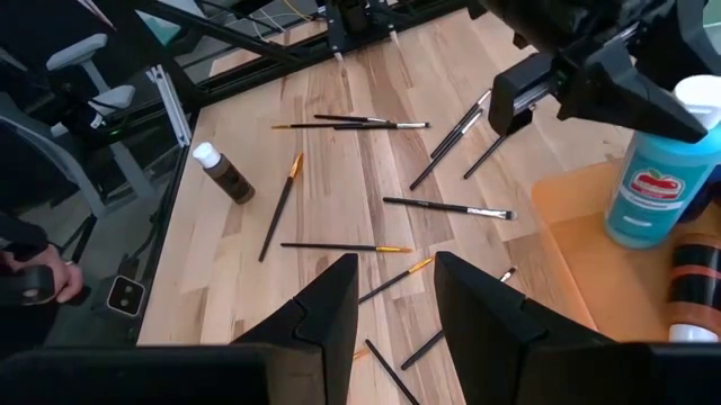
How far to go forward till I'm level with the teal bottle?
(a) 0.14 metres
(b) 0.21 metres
(a)
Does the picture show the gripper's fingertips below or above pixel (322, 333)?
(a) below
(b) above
(b)
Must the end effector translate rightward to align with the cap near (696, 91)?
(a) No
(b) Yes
(b)
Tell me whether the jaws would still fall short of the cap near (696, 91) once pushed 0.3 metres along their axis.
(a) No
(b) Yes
(a)
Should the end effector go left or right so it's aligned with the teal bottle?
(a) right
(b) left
(a)
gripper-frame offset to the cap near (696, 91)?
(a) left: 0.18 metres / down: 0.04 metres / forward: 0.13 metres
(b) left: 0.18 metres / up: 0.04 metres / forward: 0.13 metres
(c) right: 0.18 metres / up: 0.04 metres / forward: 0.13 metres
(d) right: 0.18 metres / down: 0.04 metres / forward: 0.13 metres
(c)
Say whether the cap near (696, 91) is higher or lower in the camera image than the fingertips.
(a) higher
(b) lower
(a)
